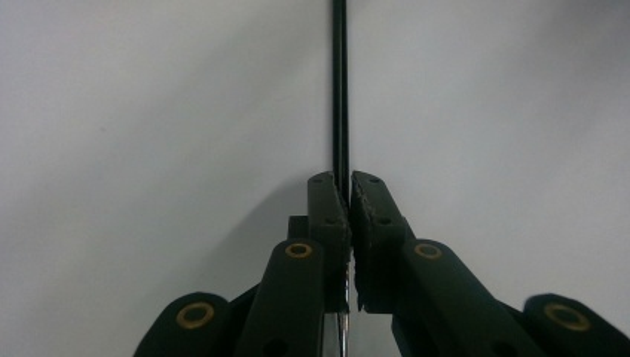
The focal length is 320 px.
**Question:** Kindly provide the distance between the thin black brush located at x=339, y=89 and the spot at x=210, y=189. In centimeters, please. Leave out the unit.
**Answer:** 6

**Question:** For this image, determine the depth of the thin black brush located at x=339, y=89. In centimeters, please. Leave out the unit.
**Answer:** 12

**Question:** I want to know how far the spot at x=526, y=267 is from the camera. In centimeters, please. Leave out the unit.
**Answer:** 12

**Question:** what is distance between the spot at x=526, y=267 and the spot at x=147, y=271
In centimeters, please. Leave out the unit.
**Answer:** 13

**Question:** Give me the range from the camera to the spot at x=210, y=189. In centimeters, please. Leave out the unit.
**Answer:** 11

